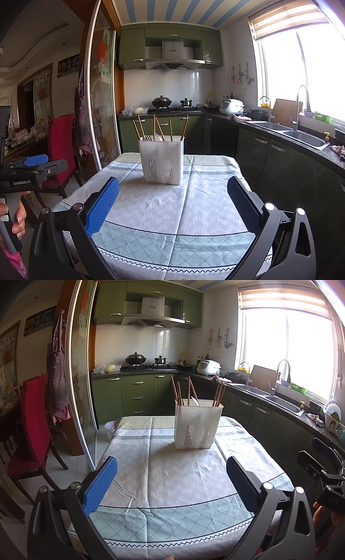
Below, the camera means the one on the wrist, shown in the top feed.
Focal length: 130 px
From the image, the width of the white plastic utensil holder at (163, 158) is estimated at 13.9 centimeters.
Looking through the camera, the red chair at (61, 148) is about 87.3 centimeters away.
